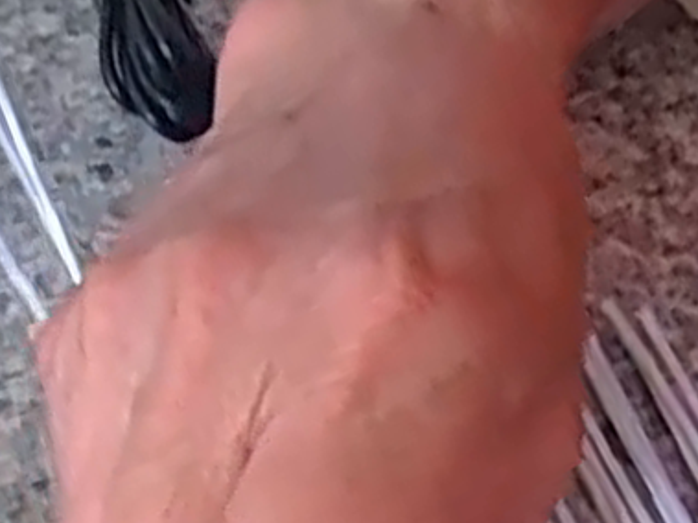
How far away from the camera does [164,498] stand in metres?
0.175

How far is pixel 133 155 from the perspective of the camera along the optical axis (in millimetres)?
334

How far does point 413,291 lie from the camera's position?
0.173 metres

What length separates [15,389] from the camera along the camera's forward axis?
0.283m

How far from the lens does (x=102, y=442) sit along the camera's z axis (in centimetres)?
19.3

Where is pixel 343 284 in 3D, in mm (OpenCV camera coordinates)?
(-1, 3, 175)

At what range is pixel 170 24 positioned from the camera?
32.9 centimetres

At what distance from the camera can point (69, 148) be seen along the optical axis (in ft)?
1.087

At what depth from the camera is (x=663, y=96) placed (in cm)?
36.6

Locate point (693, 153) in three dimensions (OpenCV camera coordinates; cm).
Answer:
(8.2, -2.6, 35.1)

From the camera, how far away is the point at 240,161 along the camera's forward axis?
0.213 m

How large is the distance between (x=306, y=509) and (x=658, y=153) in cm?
21.0

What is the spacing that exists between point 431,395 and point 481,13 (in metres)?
0.099

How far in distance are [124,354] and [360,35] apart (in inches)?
3.06

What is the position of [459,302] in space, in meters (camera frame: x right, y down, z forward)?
(0.013, 0.005, 0.175)
